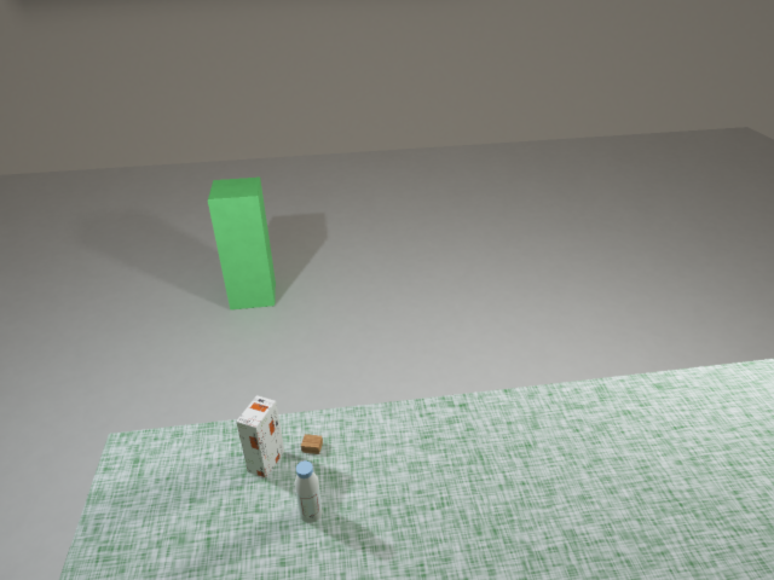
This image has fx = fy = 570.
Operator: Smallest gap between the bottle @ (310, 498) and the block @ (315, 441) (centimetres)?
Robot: 12.2
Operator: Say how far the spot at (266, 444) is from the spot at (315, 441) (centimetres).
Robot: 12.2
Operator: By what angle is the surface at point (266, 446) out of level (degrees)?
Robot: 89
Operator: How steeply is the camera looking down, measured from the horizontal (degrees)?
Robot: 34
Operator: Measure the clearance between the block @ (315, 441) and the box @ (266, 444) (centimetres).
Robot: 3.8
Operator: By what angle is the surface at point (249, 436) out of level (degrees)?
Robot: 90
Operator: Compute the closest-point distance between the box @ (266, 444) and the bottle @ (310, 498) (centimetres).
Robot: 10.9
